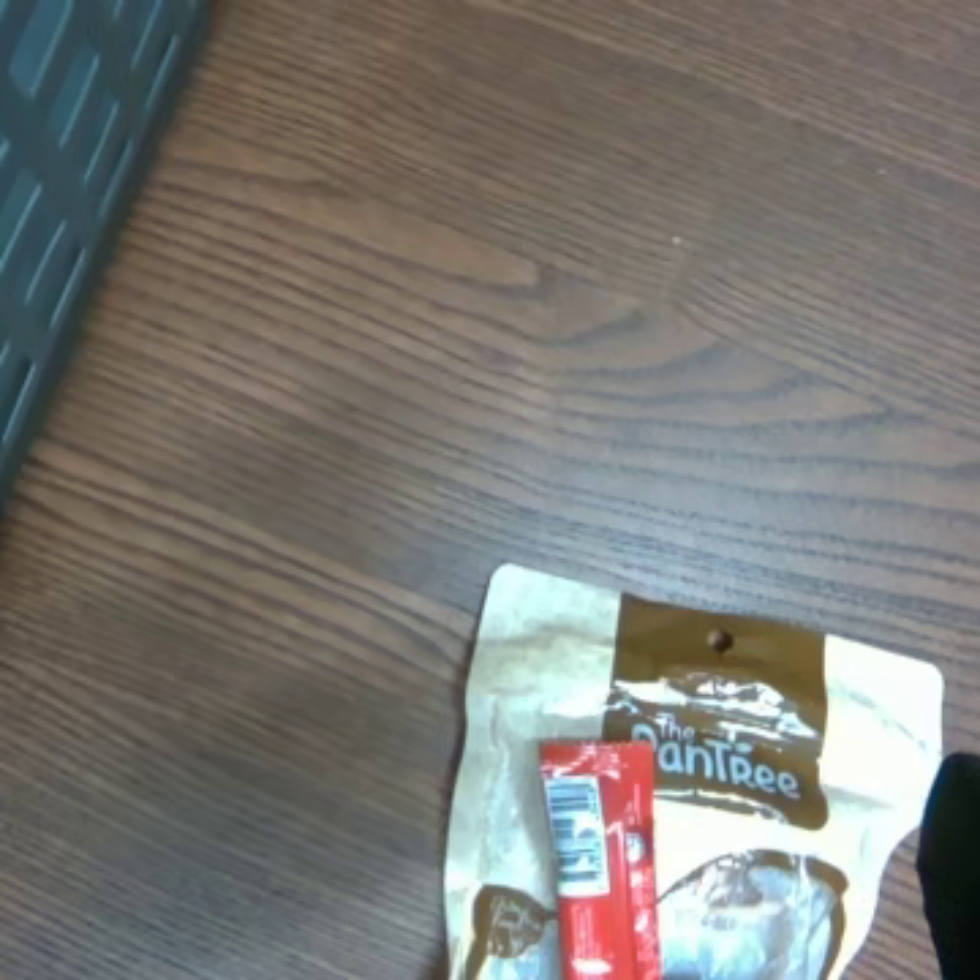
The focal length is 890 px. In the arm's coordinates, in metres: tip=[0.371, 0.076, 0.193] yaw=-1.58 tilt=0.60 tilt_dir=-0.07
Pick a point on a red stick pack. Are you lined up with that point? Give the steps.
Red stick pack: at (594, 774)
Where the gripper would land if lowered straight down: (412, 683)
Error right in the picture ~ 0.054 m
Error up in the picture ~ -0.025 m
Picture right, in the arm's axes = (cos(yaw), sin(yaw)) = (cos(-1.58), sin(-1.58)) = (-0.009, -1.000)
Picture up, in the arm's axes = (-sin(yaw), cos(yaw)) = (1.000, -0.009)
Move = error right * picture right + error up * picture up = 0.054 * (-0.009, -1.000) + (-0.025) * (1.000, -0.009) = (-0.025, -0.054) m
Goal = tip + move = (0.371, 0.076) + (-0.025, -0.054) = (0.346, 0.022) m
Distance to move = sqrt((-0.025)**2 + (-0.054)**2) = 0.060 m
Lined up (within 0.02 m)? 0.060 >= 0.02, so no
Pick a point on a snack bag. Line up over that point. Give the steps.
Snack bag: at (790, 720)
Where the gripper would land if lowered straight down: (412, 683)
Error right in the picture ~ 0.119 m
Error up in the picture ~ -0.010 m
Picture right, in the arm's axes = (cos(yaw), sin(yaw)) = (cos(-1.58), sin(-1.58)) = (-0.009, -1.000)
Picture up, in the arm's axes = (-sin(yaw), cos(yaw)) = (1.000, -0.009)
Move = error right * picture right + error up * picture up = 0.119 * (-0.009, -1.000) + (-0.010) * (1.000, -0.009) = (-0.011, -0.119) m
Goal = tip + move = (0.371, 0.076) + (-0.011, -0.119) = (0.360, -0.043) m
Distance to move = sqrt((-0.011)**2 + (-0.119)**2) = 0.120 m
Lined up to begin with (within 0.02 m)? 0.120 >= 0.02, so no
